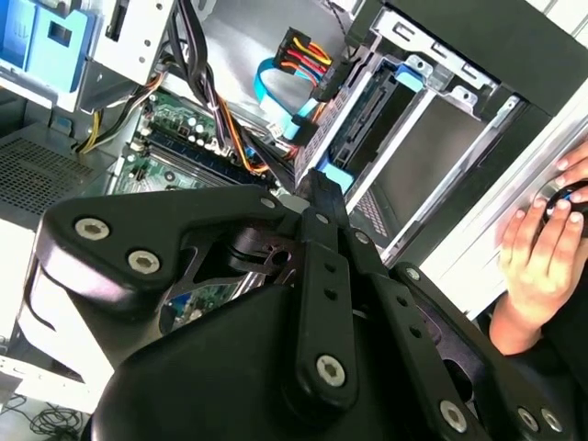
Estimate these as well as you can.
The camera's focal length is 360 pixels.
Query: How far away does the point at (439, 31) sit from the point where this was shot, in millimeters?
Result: 188
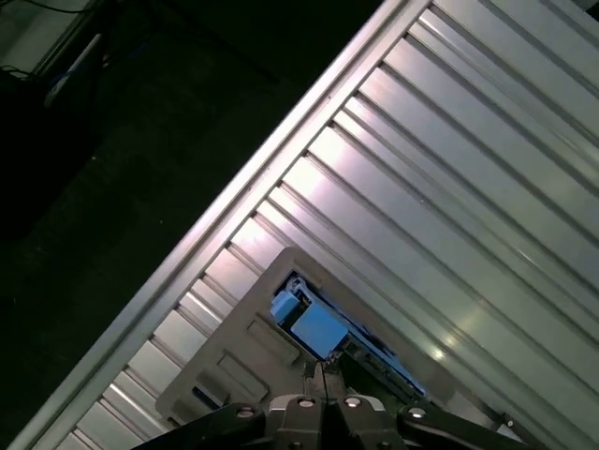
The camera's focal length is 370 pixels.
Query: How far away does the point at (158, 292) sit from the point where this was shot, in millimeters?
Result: 368
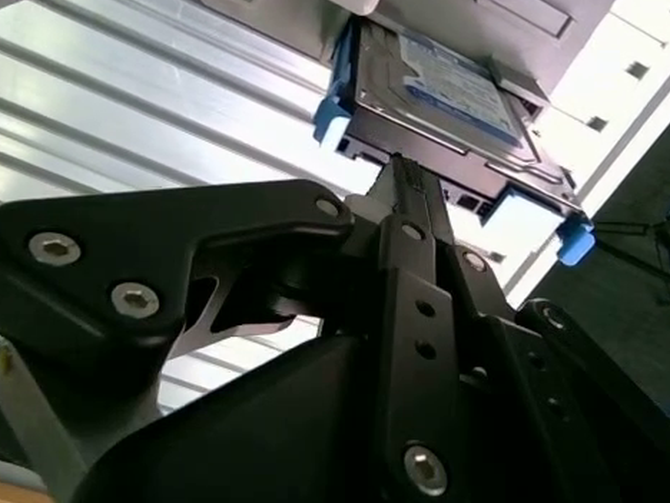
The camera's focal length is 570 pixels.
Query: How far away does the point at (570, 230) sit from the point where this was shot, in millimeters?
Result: 219
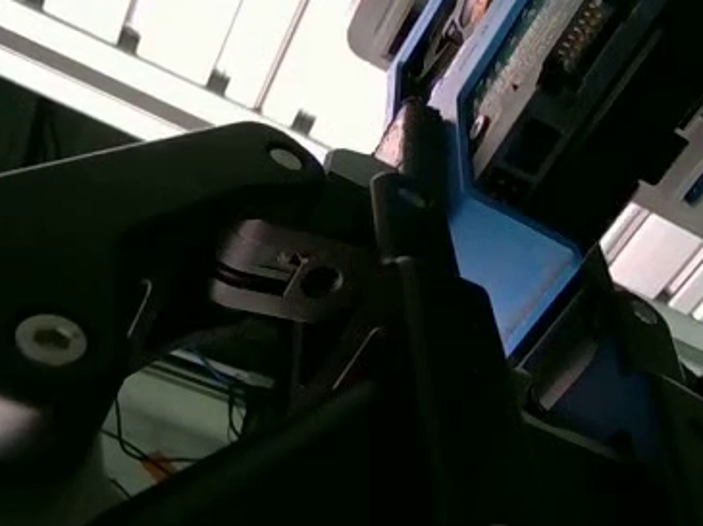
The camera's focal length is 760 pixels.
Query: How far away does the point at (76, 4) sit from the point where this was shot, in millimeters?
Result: 321
